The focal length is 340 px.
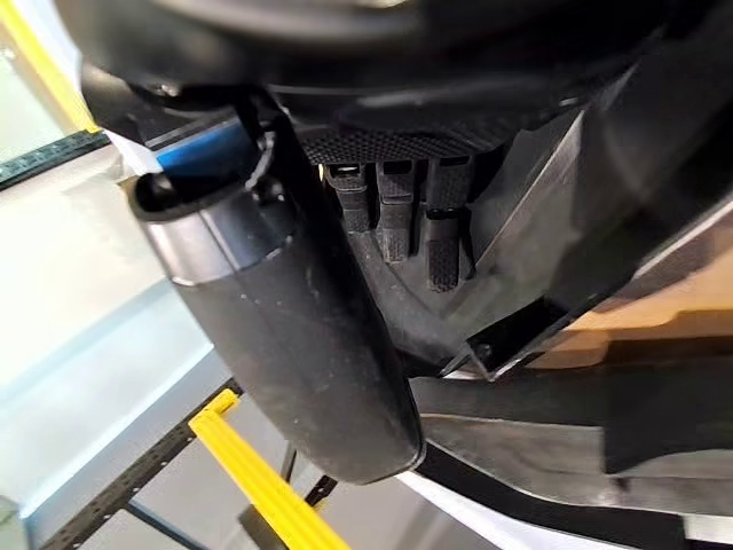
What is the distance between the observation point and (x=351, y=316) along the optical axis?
0.218 ft

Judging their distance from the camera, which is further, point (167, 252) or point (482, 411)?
point (482, 411)

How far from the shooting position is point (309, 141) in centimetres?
6.2

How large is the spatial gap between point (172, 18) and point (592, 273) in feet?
0.39

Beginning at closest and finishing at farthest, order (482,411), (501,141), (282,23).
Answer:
1. (282,23)
2. (501,141)
3. (482,411)

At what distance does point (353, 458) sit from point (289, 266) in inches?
2.17

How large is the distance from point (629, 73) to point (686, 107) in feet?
0.05

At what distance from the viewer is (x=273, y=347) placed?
6.2cm

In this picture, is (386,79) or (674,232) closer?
(386,79)

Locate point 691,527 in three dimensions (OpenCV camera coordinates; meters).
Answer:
(0.119, 0.088, 0.123)

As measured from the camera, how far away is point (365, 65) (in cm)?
4.5

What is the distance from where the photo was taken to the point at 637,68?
8.1cm

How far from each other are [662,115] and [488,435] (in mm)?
124

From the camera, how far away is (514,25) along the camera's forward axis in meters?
0.04

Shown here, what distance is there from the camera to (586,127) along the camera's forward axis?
9.3 cm

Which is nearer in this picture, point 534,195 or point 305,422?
point 305,422

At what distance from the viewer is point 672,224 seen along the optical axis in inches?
3.52

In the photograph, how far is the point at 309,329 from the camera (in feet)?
0.20

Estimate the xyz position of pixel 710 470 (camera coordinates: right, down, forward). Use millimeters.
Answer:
(146, 78, 143)

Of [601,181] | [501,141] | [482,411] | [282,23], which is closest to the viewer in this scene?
[282,23]

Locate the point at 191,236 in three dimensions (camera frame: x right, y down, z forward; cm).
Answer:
(-2.5, -0.7, 5.0)

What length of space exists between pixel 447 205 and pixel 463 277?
0.04m

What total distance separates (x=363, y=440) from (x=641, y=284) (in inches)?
3.92
